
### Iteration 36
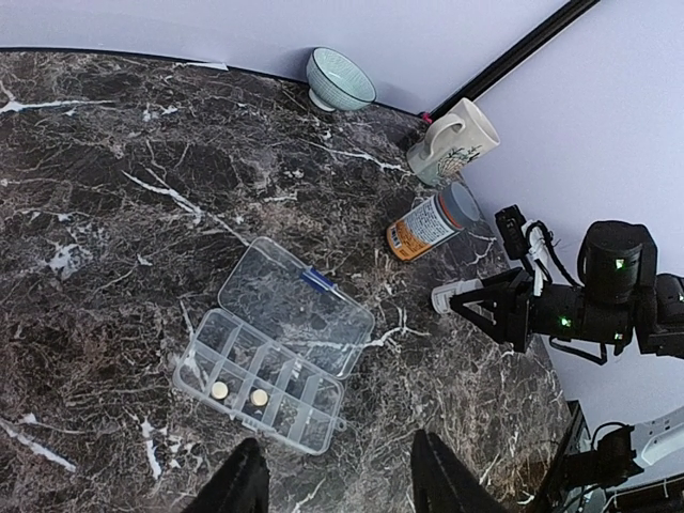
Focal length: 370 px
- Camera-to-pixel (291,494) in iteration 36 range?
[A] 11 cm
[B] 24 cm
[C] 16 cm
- [B]

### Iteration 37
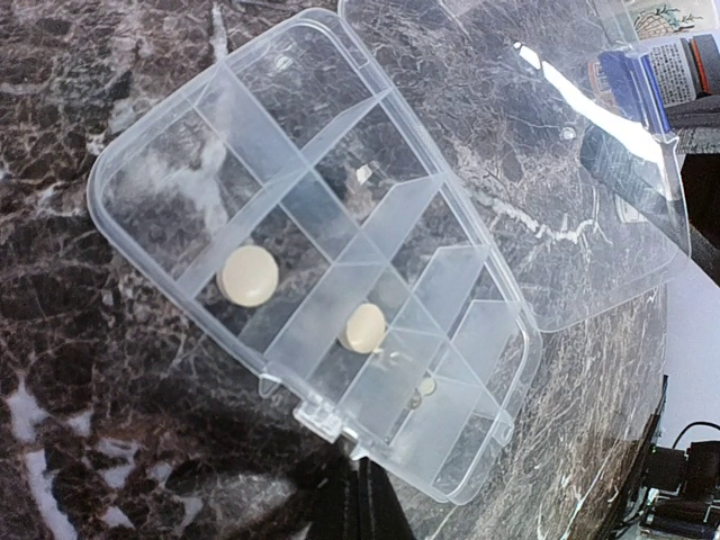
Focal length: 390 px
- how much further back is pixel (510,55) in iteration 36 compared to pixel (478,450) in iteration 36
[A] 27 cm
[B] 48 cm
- [A]
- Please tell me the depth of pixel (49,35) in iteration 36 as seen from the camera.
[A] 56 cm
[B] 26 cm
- [B]
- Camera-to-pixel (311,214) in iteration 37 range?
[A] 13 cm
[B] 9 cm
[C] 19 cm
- [B]
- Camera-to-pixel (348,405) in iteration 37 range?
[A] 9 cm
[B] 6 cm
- [A]
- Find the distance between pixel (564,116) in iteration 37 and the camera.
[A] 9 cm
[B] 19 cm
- [B]
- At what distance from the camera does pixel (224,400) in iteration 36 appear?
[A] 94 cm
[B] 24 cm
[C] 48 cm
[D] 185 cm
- [B]
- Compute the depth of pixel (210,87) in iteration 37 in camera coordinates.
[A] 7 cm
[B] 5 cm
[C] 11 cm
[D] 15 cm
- [A]
